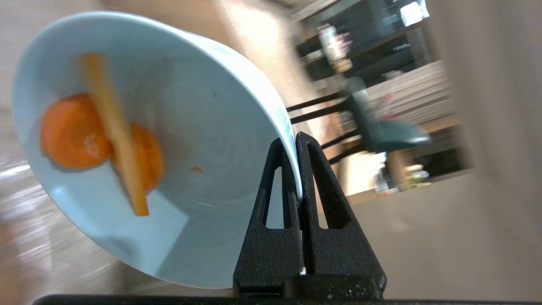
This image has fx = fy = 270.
3D dist point (24, 174) to point (237, 167) ... 245 millimeters
farther target (point (214, 112), point (206, 205)) ... point (206, 205)
point (237, 167) z distance from camera ... 185 millimeters
true distance point (28, 241) to point (206, 205) ... 229 millimeters
true distance point (185, 145) to point (214, 112) ... 34 millimeters
